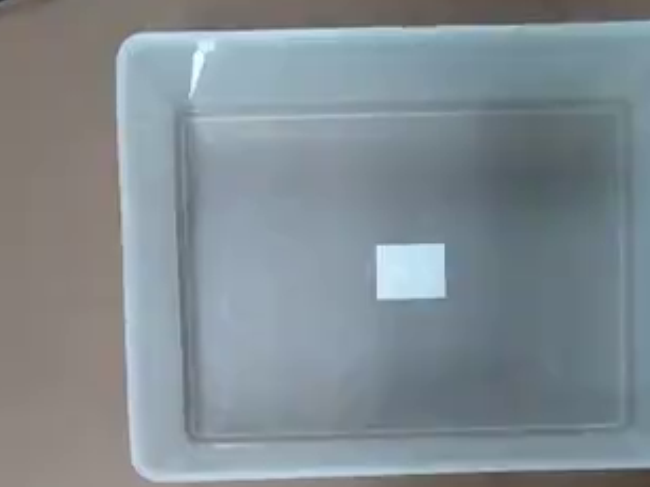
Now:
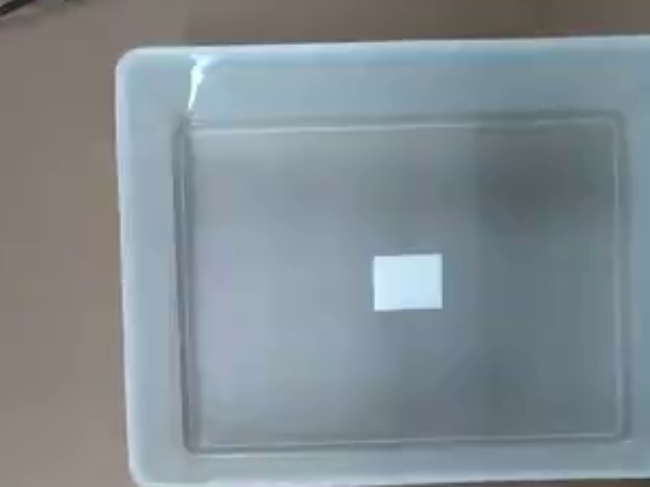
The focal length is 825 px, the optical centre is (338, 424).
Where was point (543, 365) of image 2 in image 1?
[546, 356]
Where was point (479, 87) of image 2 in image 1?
[484, 75]
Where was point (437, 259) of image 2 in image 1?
[440, 248]
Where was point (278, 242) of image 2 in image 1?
[280, 231]
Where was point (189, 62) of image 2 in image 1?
[191, 47]
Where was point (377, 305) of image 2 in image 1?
[380, 295]
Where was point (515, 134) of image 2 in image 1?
[519, 123]
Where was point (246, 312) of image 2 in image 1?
[248, 302]
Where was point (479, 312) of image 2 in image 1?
[482, 302]
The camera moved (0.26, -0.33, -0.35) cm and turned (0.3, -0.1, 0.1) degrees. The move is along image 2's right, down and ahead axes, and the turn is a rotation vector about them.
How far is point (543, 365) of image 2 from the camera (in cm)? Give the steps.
Match in image 1: (546, 356)
Lens distortion: small
Corrected for the turn = (546, 356) rotated by (-0.3, 0.1, -0.1) degrees = (547, 360)
Shift in y = 360 − 365 = -5 px, too small to triangulate
Depth ≈ 55.5 cm
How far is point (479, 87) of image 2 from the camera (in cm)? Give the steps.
Match in image 1: (484, 75)
Lens distortion: small
Corrected for the turn = (484, 75) rotated by (-0.3, 0.1, -0.1) degrees = (485, 80)
Shift in y = 80 − 87 = -7 px, too small to triangulate
Depth ≈ 50.0 cm
